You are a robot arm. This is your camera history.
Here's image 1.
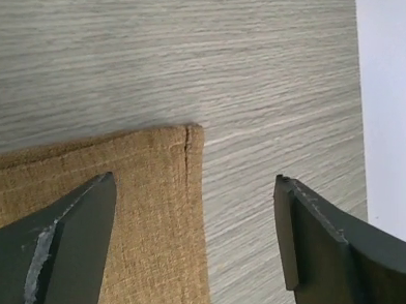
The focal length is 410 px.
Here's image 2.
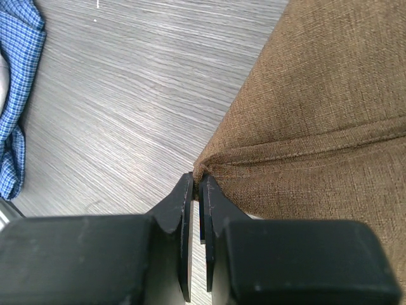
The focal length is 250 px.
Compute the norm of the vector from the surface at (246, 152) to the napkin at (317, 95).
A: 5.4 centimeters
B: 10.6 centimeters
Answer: A
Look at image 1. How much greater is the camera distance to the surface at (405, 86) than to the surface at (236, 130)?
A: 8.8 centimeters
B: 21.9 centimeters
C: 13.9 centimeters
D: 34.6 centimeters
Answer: A
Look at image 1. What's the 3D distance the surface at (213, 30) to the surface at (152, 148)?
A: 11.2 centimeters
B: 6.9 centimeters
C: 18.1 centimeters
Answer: B
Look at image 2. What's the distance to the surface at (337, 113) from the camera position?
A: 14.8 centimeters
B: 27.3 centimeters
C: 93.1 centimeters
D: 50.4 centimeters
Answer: A
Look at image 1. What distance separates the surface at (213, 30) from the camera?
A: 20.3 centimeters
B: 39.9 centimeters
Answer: A
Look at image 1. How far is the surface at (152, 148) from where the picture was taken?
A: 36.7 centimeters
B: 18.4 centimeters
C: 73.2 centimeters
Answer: B
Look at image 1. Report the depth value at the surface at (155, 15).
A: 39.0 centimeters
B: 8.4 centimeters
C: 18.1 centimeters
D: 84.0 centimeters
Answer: C
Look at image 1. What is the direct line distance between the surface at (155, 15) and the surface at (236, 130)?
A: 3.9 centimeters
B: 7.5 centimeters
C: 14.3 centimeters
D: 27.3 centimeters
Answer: B
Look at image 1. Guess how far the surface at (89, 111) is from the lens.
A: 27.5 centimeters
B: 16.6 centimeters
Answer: B
